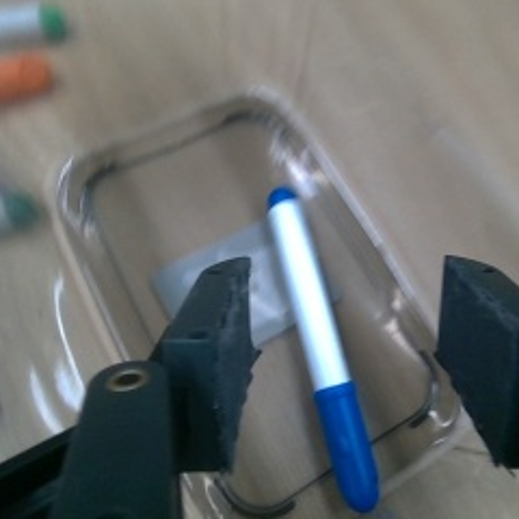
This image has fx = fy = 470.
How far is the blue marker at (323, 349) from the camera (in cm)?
19.6
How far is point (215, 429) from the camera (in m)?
0.075
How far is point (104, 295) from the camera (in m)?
0.205
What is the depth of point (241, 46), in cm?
25.8
